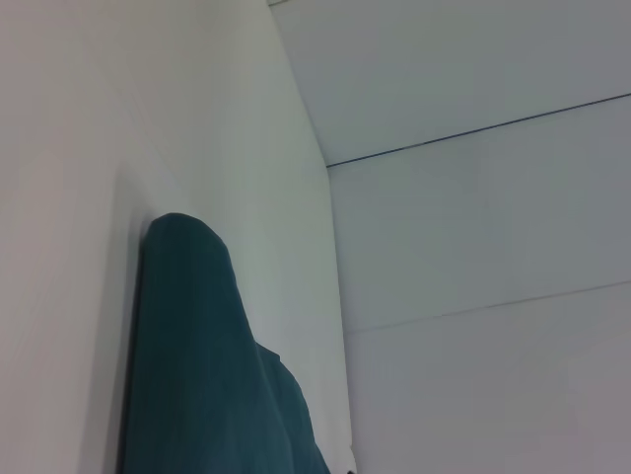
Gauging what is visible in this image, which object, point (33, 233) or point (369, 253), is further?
point (369, 253)

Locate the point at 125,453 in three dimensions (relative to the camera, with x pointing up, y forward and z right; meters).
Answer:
(-0.098, 0.279, -0.084)

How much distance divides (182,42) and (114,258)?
0.832ft

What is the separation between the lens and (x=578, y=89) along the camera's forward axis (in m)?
1.092

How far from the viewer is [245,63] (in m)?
0.711

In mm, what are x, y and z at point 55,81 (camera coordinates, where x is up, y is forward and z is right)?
(79, 299, -125)

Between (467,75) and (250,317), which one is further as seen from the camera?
(467,75)

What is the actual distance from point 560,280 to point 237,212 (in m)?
0.606

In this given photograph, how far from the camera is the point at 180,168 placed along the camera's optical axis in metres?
0.438

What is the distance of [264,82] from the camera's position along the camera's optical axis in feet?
2.617

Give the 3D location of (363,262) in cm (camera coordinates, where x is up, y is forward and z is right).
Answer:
(-3.8, 108.3, 9.8)

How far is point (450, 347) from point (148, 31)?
2.236 feet

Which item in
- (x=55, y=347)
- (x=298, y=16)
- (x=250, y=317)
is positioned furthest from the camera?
(x=298, y=16)

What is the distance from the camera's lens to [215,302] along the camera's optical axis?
31.8 cm

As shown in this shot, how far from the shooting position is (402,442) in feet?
2.893

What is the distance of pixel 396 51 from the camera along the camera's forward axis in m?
1.020

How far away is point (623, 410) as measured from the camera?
0.812 m

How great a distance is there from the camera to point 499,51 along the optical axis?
3.348 feet

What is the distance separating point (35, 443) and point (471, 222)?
0.916 meters

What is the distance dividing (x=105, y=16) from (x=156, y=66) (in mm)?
67

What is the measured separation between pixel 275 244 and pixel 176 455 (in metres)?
0.412

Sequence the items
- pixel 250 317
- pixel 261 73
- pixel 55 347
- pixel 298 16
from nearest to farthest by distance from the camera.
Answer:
1. pixel 55 347
2. pixel 250 317
3. pixel 261 73
4. pixel 298 16

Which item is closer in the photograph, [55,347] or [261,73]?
[55,347]
